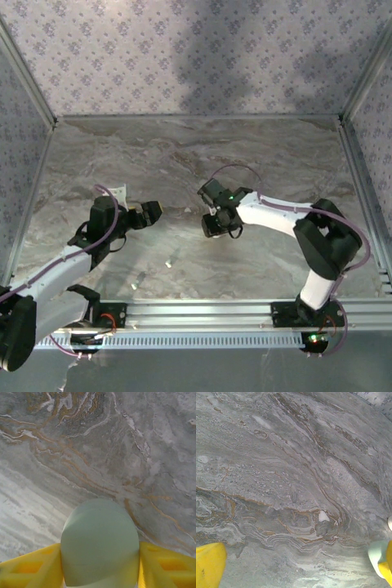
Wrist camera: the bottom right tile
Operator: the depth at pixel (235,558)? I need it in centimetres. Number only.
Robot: 16.7
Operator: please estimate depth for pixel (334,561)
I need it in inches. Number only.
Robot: 9.0
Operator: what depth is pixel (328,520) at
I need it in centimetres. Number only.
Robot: 25.2
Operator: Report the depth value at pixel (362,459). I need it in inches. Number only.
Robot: 15.2
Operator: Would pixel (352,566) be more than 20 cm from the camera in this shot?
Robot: yes
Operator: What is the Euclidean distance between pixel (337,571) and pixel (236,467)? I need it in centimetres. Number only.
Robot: 19.9
